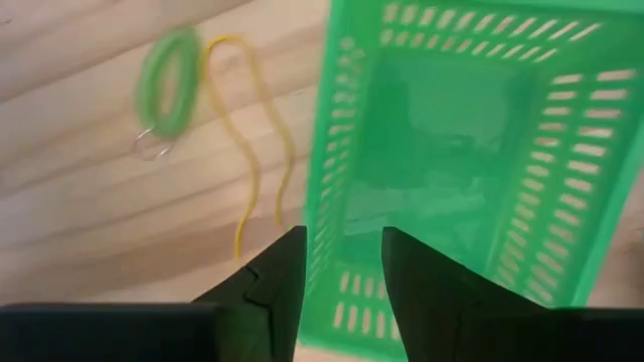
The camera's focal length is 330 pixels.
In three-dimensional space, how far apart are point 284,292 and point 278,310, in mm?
5 mm
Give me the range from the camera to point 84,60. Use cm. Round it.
20 cm
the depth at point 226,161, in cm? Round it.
20 cm
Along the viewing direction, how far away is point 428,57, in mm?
164 mm
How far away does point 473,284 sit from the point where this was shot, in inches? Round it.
3 in
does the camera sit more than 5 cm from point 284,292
Yes
